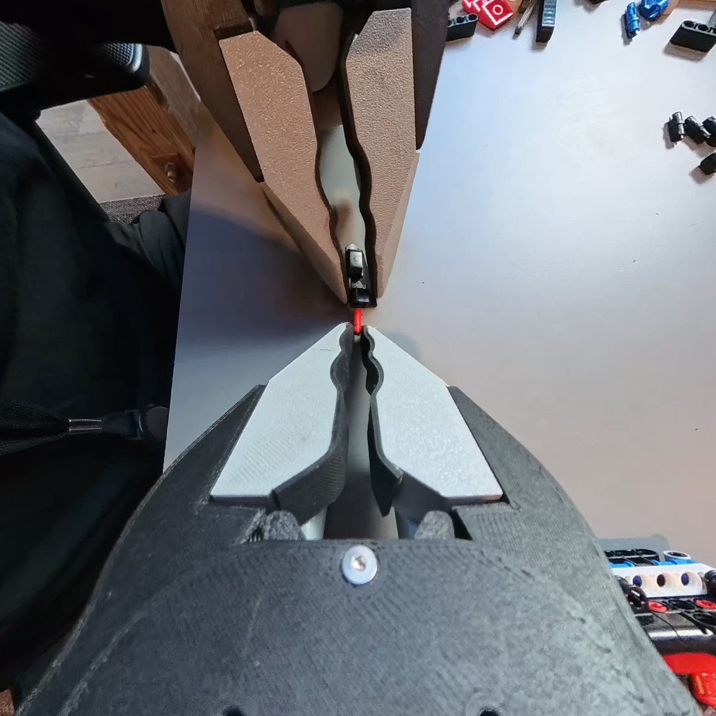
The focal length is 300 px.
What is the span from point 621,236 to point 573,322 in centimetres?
5.7

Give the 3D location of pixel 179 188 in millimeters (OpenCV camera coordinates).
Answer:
(-558, -533, 942)

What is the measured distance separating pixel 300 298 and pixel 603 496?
17.0 centimetres

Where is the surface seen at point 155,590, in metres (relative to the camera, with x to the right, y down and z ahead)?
(-0.034, 0.038, 0.050)

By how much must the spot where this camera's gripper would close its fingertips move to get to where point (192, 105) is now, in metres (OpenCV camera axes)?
(-0.466, -0.697, 0.694)

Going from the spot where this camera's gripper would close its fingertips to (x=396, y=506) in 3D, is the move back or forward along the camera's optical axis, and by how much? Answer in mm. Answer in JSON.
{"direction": "back", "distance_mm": 79}

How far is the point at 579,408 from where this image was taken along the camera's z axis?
0.457 ft

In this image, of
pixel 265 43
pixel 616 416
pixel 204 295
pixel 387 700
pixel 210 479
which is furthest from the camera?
pixel 204 295

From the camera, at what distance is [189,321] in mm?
167

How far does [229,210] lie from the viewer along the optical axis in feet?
0.603

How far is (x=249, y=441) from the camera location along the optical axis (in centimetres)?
7.6

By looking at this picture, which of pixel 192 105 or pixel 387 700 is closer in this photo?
pixel 387 700

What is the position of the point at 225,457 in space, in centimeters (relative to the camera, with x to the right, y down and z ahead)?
(-3.2, 2.4, 7.2)

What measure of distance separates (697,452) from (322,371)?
0.166 meters

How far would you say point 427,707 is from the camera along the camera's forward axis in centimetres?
3.7

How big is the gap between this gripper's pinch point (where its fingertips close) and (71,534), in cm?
19.7

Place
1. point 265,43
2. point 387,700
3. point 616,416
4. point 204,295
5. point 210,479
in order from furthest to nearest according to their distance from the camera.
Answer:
point 204,295 → point 616,416 → point 265,43 → point 210,479 → point 387,700

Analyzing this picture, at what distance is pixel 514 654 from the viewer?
0.041m

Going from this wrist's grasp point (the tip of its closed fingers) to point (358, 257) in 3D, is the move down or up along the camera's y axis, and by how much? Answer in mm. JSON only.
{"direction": "up", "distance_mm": 39}

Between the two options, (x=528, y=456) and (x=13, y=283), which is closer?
(x=528, y=456)

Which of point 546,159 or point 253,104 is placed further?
point 546,159

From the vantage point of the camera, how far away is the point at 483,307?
0.510ft

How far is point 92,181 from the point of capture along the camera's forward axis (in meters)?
1.148

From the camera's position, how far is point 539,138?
178 mm

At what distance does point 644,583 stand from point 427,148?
22.8cm

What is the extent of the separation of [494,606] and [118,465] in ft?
0.723

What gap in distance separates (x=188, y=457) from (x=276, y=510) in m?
0.026
